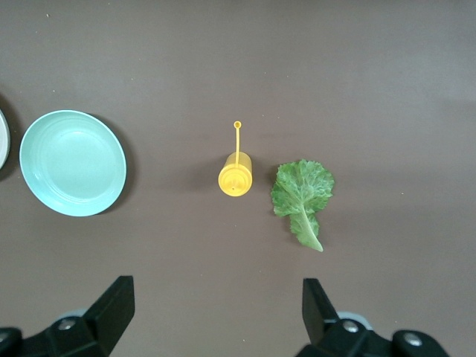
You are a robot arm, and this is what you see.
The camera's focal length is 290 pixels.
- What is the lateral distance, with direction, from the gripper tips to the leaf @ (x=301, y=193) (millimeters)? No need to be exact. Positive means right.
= 128
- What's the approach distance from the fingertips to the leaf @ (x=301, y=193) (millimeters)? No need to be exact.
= 365
